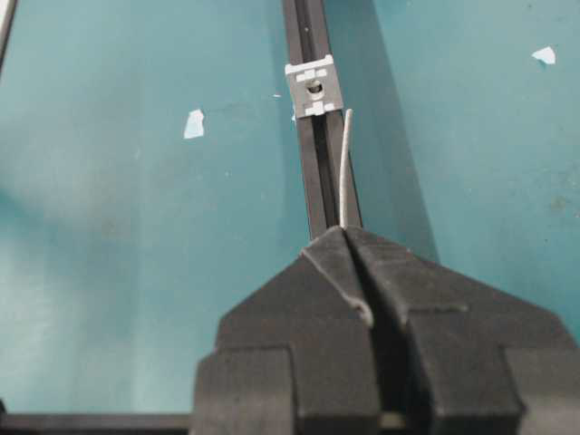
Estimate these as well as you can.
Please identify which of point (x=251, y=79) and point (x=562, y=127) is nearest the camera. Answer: point (x=562, y=127)
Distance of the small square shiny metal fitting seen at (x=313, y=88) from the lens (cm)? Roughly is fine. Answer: roughly 24 centimetres
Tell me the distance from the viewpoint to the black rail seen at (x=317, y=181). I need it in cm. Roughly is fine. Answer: roughly 23 centimetres
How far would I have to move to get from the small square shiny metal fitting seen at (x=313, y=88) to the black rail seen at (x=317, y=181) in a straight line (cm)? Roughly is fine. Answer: roughly 4 centimetres
